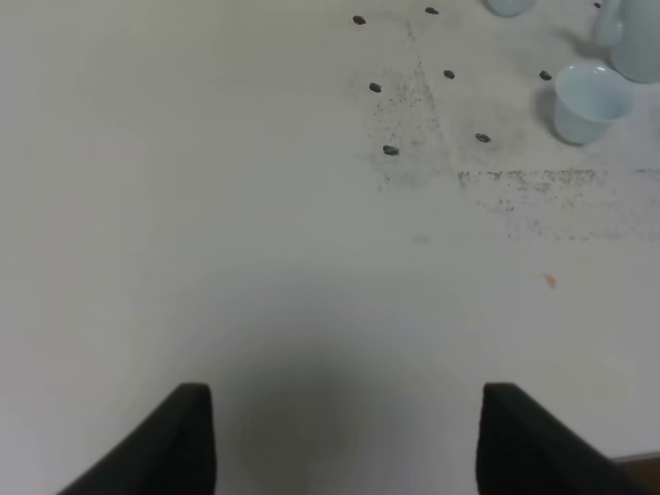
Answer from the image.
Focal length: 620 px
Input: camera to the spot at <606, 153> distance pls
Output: 17.4 inches
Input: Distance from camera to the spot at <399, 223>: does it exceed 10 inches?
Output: yes
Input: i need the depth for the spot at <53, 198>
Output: 15.0 inches
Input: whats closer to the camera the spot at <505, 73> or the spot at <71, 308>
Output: the spot at <71, 308>
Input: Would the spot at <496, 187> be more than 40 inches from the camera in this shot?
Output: no
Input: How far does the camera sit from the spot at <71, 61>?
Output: 17.6 inches
